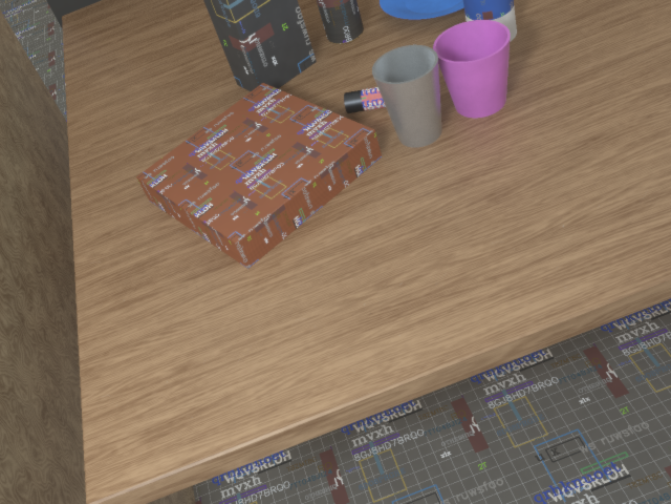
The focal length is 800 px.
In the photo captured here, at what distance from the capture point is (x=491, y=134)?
2.979 feet

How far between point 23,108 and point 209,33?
35.3 centimetres

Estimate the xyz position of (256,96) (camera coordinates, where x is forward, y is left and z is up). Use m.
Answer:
(1.012, 0.100, 0.197)

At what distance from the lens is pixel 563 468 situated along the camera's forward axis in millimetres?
1335

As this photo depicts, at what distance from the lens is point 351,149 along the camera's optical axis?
0.889 metres

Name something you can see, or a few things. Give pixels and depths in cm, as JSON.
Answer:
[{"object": "box", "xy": [259, 171], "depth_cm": 90.0}, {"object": "battery", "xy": [363, 100], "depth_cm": 98.3}, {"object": "cup", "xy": [479, 77], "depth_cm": 88.5}]

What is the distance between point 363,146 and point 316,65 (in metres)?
0.254

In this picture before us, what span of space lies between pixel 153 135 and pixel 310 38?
27.0 centimetres

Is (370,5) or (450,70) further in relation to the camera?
(370,5)

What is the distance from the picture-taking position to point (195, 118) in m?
1.092

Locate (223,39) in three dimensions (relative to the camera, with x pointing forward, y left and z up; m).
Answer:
(1.059, 0.148, 0.281)

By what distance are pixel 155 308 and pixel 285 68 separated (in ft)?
1.325

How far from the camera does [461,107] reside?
93.3 centimetres

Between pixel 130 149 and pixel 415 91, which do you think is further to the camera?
pixel 130 149

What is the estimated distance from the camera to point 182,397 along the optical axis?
0.755 m

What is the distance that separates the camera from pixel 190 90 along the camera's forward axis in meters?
1.146

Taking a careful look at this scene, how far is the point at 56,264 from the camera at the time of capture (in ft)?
3.907
